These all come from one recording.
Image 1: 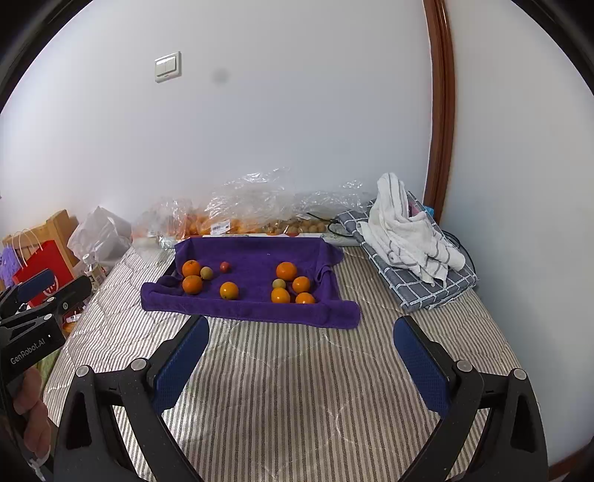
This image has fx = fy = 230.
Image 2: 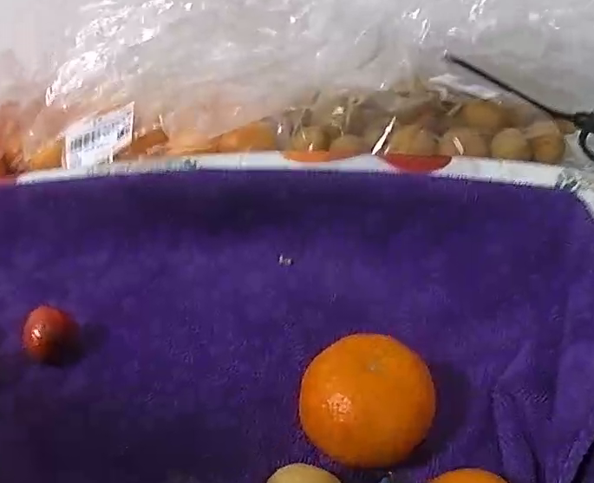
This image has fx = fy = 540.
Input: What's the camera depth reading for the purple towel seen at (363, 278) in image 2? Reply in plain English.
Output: About 21.3 cm from the camera.
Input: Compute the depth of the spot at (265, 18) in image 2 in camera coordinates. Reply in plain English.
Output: Approximately 30.4 cm.
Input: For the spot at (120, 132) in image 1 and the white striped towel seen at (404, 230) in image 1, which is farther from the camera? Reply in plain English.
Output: The spot at (120, 132) in image 1 sits farther back.
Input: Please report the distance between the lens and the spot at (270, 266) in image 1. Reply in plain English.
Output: Somewhere near 47.9 cm.
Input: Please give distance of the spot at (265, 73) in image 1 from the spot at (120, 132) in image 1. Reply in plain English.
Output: Close to 50.3 cm.
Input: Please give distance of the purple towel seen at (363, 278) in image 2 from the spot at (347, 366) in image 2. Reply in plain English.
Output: About 7.3 cm, straight-line.
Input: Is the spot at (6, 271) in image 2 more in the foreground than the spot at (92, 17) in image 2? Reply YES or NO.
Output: YES
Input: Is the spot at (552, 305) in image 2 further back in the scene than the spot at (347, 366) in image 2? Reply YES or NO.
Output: YES
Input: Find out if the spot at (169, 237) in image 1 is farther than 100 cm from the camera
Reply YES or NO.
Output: NO
